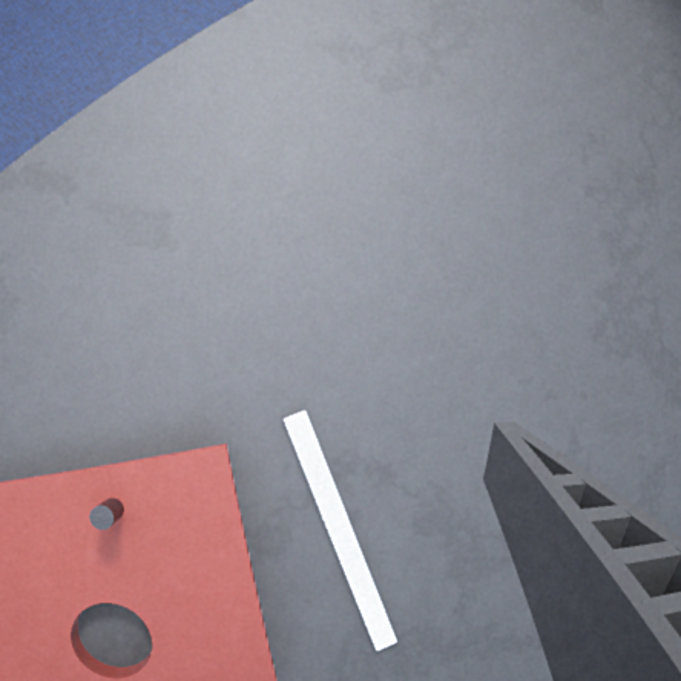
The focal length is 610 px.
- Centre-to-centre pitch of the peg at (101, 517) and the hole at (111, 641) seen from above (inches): 2.8 in
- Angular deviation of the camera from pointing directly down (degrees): 12°
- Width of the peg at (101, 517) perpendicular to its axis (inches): 0.5 in
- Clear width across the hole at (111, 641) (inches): 1.7 in
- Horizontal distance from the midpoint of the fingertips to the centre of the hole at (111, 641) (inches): 5.2 in
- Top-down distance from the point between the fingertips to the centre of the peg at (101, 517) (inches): 2.9 in
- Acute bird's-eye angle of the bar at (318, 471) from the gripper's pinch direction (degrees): 69°
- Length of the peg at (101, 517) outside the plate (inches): 1.0 in
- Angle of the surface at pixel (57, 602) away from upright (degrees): 90°
